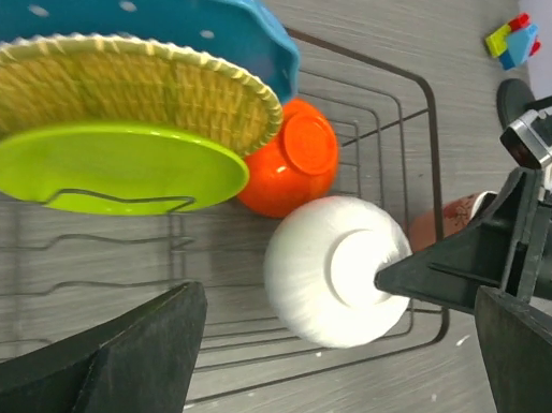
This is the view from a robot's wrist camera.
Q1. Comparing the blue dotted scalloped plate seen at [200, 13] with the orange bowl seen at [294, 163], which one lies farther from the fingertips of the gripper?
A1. the orange bowl

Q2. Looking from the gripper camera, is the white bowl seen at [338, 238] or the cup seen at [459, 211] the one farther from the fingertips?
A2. the cup

